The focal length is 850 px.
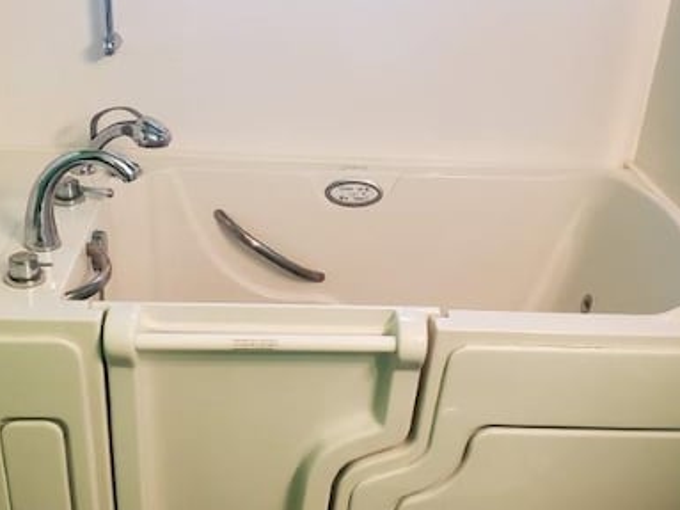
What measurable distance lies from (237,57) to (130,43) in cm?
22

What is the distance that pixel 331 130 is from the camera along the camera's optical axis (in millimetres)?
1880

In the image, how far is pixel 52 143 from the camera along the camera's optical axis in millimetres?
1833

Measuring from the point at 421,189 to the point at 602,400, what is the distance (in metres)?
0.75

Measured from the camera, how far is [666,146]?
5.87ft

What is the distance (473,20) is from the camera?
5.93ft

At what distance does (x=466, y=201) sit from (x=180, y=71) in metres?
0.67

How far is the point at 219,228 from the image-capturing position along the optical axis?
1.86 m

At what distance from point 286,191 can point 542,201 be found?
564mm

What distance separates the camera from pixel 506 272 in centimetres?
195

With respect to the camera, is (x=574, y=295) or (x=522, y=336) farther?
(x=574, y=295)

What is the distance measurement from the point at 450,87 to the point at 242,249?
569 millimetres

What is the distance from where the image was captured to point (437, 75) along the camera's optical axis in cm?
185

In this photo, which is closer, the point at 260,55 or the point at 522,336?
the point at 522,336

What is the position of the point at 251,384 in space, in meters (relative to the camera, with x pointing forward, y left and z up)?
(1.22, 0.13, -0.19)

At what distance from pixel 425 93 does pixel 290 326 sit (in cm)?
83

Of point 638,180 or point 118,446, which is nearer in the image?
point 118,446

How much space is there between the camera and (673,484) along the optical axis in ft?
4.31

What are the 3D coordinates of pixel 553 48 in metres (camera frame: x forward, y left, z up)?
(1.84, -0.45, 0.43)

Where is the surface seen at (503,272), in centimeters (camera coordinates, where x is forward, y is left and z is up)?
(195, -37, -4)

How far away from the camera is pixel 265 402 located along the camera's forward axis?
123 cm
